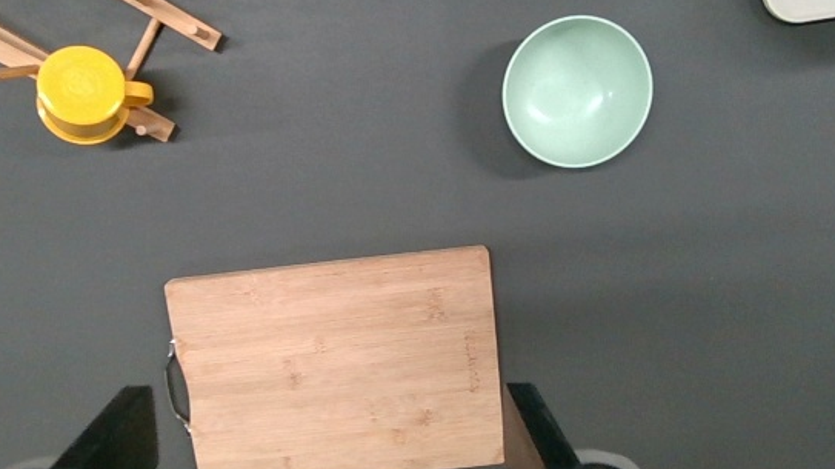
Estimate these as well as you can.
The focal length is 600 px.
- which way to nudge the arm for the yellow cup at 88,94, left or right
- Left.
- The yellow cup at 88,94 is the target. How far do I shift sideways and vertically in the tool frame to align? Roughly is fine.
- Left: 22 cm, then up: 12 cm.
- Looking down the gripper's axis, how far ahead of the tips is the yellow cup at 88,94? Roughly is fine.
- About 33 cm.
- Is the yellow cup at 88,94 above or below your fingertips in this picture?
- Above.
